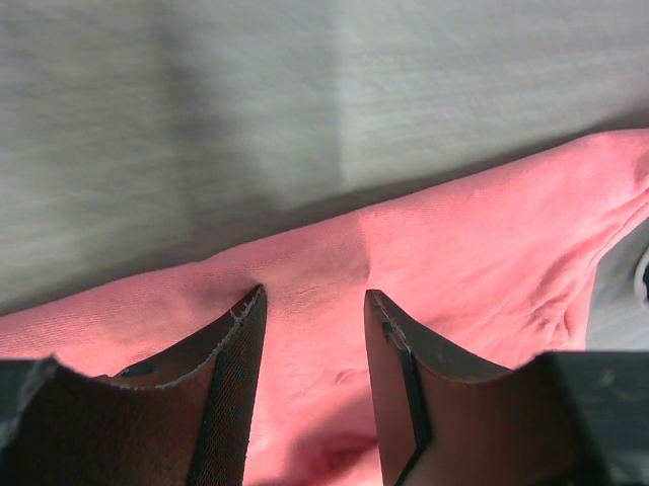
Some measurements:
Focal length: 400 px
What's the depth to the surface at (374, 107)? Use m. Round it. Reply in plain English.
Close to 0.13 metres.
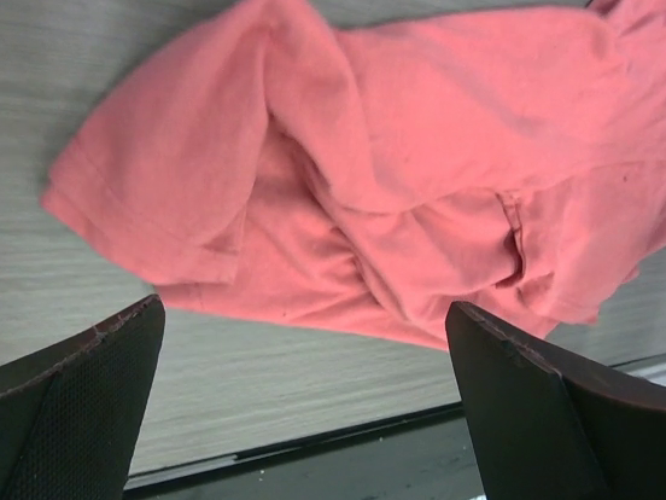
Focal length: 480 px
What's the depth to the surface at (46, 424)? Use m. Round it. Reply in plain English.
Close to 0.08 metres.
